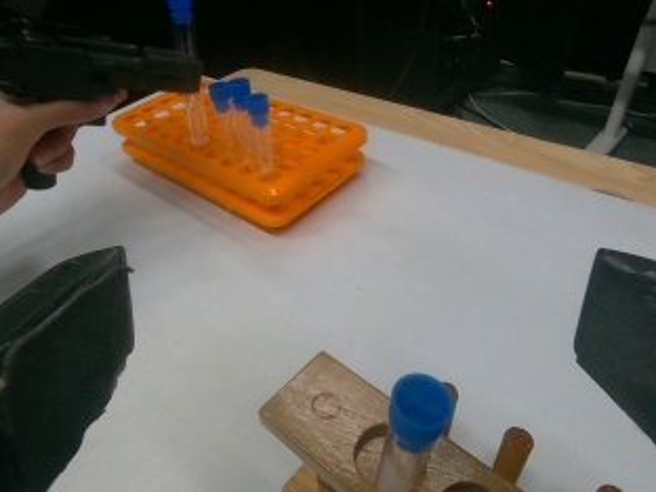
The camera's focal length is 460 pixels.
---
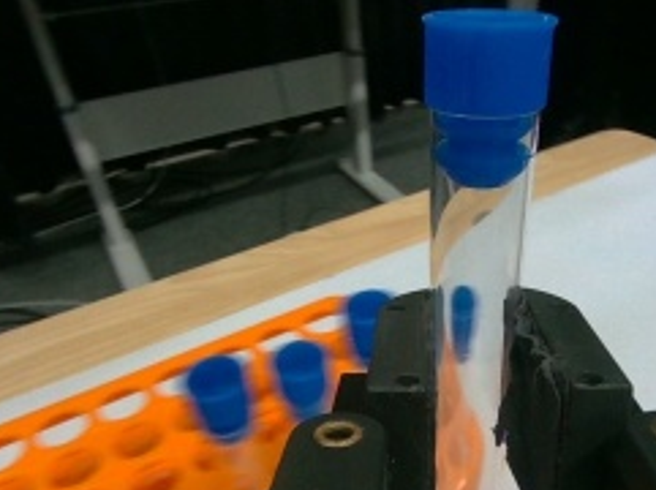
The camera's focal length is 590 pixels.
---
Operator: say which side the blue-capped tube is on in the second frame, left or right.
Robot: Right
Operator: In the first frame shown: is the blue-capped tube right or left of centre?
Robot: Left
